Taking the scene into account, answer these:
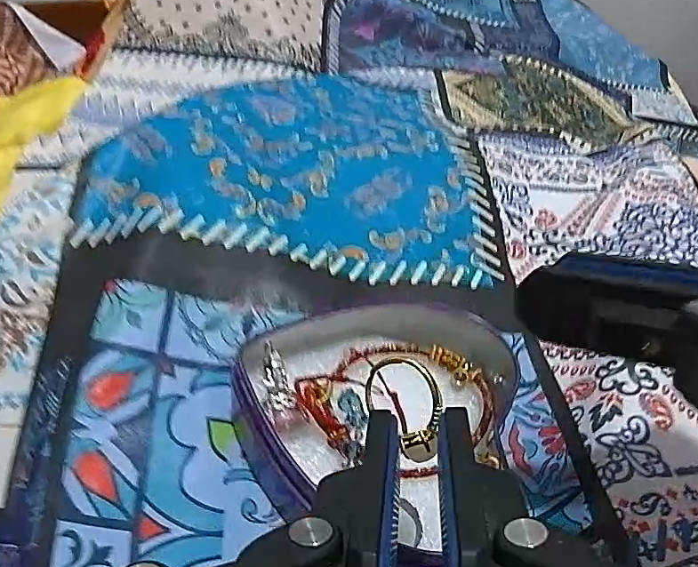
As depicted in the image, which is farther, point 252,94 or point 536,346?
point 252,94

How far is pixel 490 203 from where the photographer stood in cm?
30.6

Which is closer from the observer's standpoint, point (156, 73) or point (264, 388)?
point (264, 388)

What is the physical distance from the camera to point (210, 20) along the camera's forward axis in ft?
1.64

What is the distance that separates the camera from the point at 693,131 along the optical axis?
58.6 centimetres

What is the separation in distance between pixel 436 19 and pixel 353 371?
0.59 metres

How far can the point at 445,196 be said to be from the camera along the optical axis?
0.984ft

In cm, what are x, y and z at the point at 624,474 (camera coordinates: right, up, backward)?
(9.1, -6.5, -15.9)

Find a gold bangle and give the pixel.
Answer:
(412, 379)

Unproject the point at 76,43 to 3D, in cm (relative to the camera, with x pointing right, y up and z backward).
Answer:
(-46.2, 38.9, -76.0)

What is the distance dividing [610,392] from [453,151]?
0.20 meters

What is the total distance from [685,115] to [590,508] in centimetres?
66.3

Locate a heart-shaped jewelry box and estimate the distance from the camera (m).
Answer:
(278, 428), 0.163 m

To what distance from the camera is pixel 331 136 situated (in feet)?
1.07

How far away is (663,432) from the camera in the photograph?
0.17 m

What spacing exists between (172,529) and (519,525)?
0.418 ft

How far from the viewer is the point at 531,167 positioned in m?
0.34

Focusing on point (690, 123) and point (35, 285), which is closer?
point (35, 285)

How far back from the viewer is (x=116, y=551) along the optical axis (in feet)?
0.50

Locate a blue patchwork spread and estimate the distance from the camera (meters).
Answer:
(287, 179), 0.287 meters
